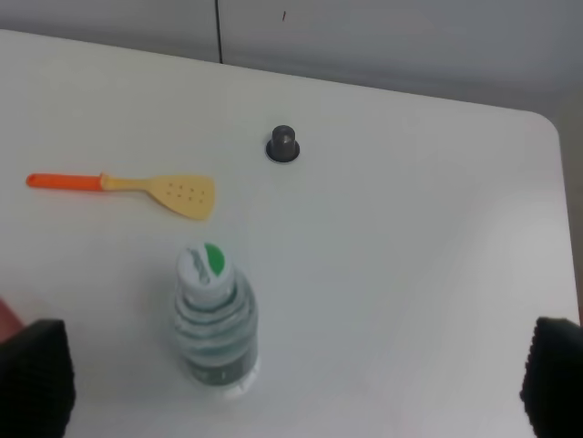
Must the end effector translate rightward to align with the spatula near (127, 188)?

No.

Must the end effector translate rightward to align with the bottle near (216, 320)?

No.

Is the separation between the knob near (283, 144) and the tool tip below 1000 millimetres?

Yes.

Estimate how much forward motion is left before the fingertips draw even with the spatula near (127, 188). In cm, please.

~40.3 centimetres.

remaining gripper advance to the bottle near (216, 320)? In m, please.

~0.188 metres.

